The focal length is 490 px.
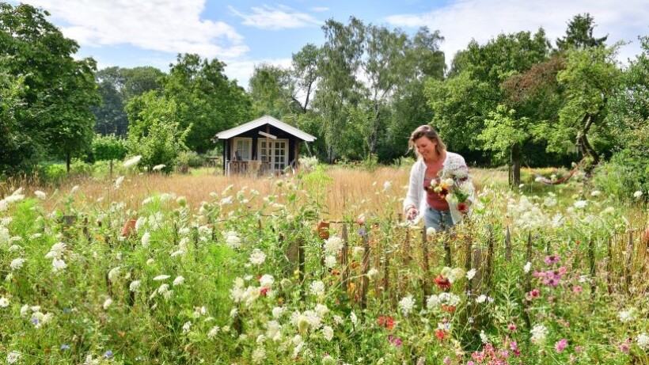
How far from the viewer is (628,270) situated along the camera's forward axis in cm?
292

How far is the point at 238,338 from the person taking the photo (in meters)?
2.38

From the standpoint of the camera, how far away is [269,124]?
22.9 meters

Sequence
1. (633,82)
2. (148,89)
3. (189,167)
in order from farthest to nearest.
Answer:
(148,89) → (189,167) → (633,82)

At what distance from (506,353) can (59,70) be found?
19064mm

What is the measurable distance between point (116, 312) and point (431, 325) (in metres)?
1.64

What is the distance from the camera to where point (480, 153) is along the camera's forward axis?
3206 cm

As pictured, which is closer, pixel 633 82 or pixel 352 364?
pixel 352 364

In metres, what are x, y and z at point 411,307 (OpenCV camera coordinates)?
(0.42, 0.60, 2.34)

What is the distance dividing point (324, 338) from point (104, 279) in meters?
1.35

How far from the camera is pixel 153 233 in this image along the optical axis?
305 cm

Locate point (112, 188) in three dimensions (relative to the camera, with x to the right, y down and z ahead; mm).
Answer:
(-3363, 101, 7801)

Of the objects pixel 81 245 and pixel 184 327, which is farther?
pixel 81 245

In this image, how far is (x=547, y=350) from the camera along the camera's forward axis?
7.41ft

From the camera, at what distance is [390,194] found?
298 inches

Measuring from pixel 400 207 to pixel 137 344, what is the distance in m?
4.52

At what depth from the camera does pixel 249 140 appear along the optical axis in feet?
78.0

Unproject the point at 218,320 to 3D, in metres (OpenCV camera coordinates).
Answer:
(-0.52, 0.68, 2.44)

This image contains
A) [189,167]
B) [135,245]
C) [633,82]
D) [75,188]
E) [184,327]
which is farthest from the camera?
[189,167]

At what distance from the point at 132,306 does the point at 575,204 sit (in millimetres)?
3104

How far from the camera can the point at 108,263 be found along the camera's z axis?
2.84 metres

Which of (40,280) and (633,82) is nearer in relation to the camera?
(40,280)

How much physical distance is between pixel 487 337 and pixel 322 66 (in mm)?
28375
